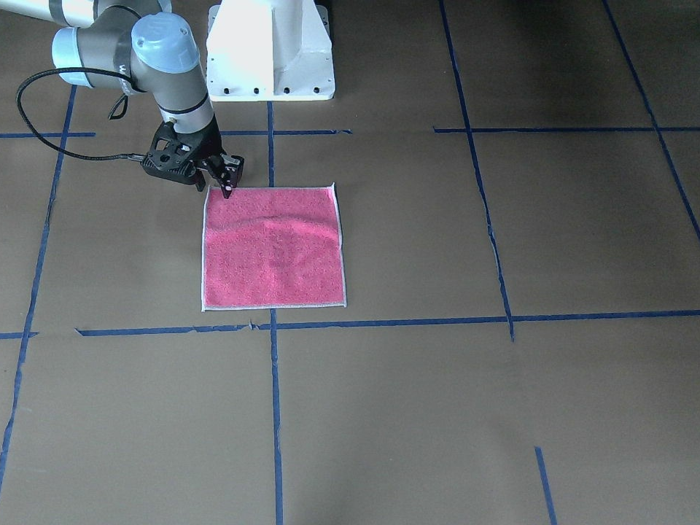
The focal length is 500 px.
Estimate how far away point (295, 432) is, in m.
0.769
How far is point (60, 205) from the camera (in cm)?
91.2
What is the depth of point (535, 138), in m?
1.017
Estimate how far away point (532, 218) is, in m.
0.944
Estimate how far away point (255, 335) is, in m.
0.828
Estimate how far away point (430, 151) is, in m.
0.997
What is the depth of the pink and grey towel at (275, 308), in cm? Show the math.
Endpoints: (203, 311), (347, 305)
Actual size ~ 24.2 cm
Size in the image = sqrt((347 - 203)**2 + (311 - 305)**2) = 144 px
Depth = focal length * actual size / size in the image = 500 * 24.2 / 144 = 84.0 cm
